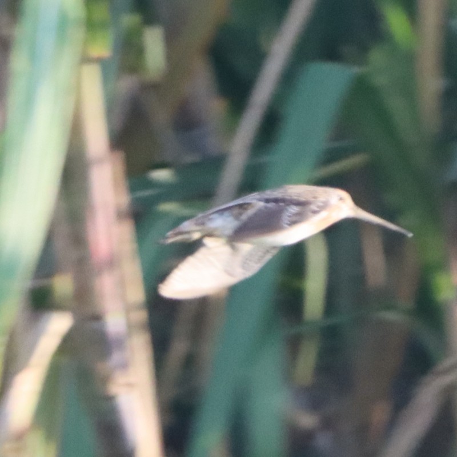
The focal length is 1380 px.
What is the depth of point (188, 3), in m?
1.599
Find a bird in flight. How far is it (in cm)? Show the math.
Pixel: (254, 234)
Edges: (157, 288), (351, 197)
Size in the image = √((351 - 157)² + (288 - 197)²) = 214 px
Physical size ≈ 21.1 cm
Distance = focal length · physical size / size in the image = 1380 · 21.1 / 214 = 136.1 cm
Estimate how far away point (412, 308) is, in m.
1.618
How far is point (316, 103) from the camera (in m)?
1.446
